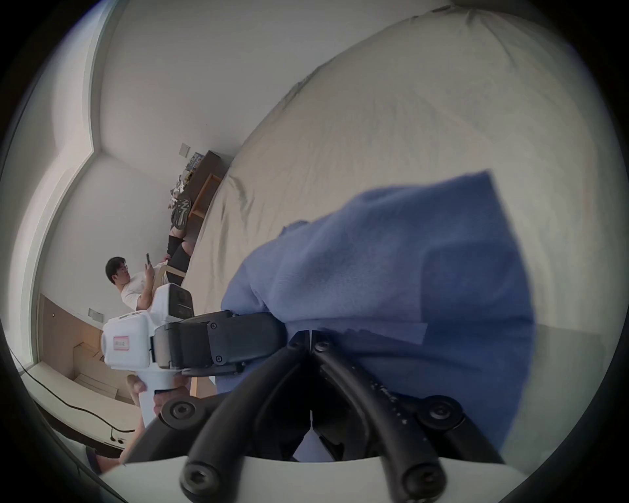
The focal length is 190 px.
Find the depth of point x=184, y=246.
Approximately 123.1cm
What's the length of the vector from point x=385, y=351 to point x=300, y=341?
Approximately 5.2cm
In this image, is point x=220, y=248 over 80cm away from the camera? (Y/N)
N
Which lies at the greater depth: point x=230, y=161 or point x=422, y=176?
Point x=230, y=161
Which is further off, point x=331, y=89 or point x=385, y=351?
Point x=331, y=89
